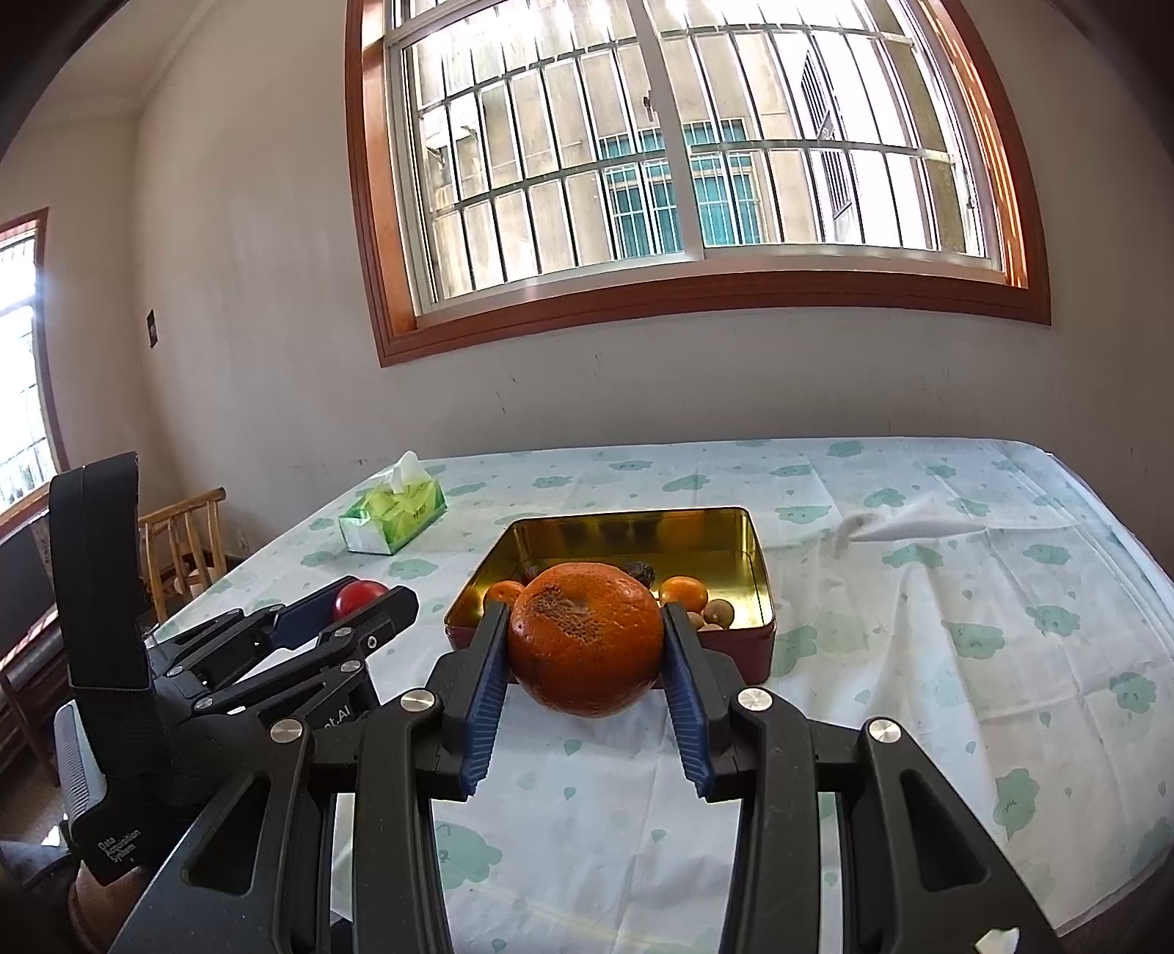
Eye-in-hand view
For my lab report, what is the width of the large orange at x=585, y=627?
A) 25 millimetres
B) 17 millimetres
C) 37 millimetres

C)

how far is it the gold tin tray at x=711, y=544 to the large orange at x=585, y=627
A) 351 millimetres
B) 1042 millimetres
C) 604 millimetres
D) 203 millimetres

A)

